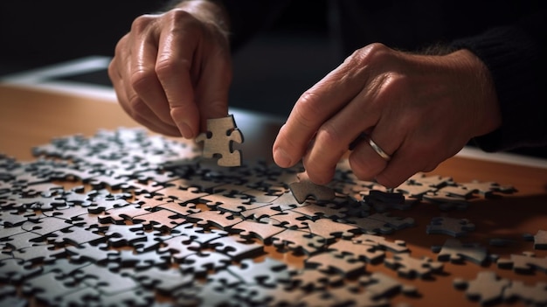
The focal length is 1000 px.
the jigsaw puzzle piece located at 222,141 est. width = 26 mm.
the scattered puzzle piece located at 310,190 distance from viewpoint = 606 mm.
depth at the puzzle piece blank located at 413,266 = 521 mm.
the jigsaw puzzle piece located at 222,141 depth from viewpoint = 637 mm.
